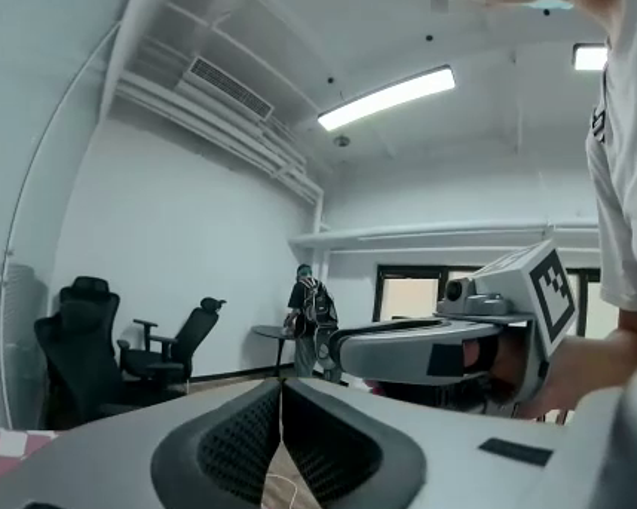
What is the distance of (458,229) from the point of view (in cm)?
202.7

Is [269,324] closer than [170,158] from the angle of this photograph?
No

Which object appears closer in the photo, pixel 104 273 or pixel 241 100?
pixel 104 273

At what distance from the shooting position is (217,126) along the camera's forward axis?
1.954m

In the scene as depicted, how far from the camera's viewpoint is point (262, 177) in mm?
3003

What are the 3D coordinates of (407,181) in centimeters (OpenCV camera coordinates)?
(121.7, -98.0, 293.7)

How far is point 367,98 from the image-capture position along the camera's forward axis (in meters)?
1.684

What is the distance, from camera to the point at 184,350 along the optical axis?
1646 millimetres

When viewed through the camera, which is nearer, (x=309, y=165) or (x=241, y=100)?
(x=241, y=100)

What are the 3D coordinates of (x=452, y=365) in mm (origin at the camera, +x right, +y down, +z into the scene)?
(90, 71, 130)

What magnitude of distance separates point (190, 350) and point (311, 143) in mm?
2993

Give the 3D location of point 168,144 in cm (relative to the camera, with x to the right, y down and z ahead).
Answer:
(-157.1, -122.8, 194.5)

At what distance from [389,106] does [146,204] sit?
242.3cm

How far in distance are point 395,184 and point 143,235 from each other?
3.122 m

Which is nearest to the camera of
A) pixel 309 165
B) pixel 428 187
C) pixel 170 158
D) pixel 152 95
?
pixel 152 95

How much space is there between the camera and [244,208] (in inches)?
108.77

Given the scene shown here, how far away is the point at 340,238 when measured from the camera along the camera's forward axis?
2.931 metres

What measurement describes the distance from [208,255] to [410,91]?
8.308ft

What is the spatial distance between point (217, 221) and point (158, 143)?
3.644ft

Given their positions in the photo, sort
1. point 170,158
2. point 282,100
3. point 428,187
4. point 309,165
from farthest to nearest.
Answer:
point 309,165 > point 428,187 > point 282,100 > point 170,158

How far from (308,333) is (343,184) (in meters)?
2.328

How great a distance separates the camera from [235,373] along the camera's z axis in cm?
262.4

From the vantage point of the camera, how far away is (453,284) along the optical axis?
7.79 inches
